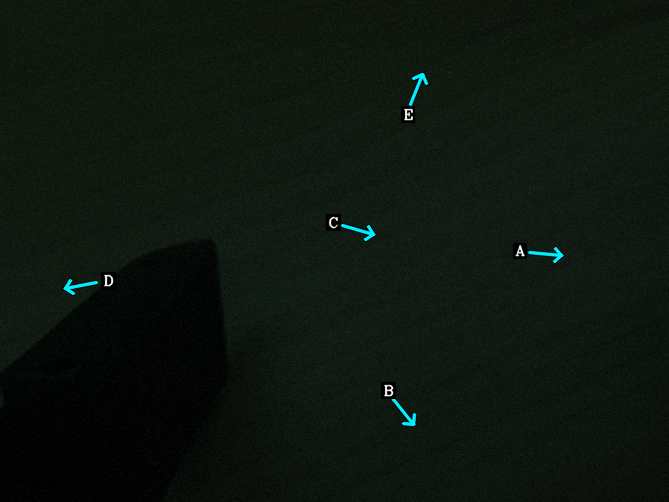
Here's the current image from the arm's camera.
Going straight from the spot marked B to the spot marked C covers 3.4 centimeters.
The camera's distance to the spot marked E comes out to 13.2 centimeters.
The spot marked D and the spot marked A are 8.5 centimeters apart.
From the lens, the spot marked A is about 11.2 centimeters away.
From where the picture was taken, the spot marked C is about 11.6 centimeters away.
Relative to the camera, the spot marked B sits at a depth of 10.1 centimeters.
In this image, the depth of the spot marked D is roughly 11.7 centimeters.
